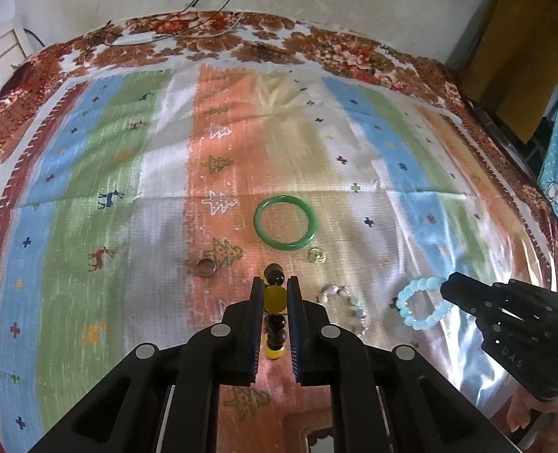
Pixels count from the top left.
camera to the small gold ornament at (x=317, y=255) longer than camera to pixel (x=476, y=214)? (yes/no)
no

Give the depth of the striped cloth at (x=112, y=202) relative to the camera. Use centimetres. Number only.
24.9

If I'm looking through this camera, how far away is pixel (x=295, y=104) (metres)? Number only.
0.445

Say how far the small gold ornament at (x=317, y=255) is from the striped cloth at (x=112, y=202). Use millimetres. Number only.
256

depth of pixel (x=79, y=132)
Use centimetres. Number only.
29.7

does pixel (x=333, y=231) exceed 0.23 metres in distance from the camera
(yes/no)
yes

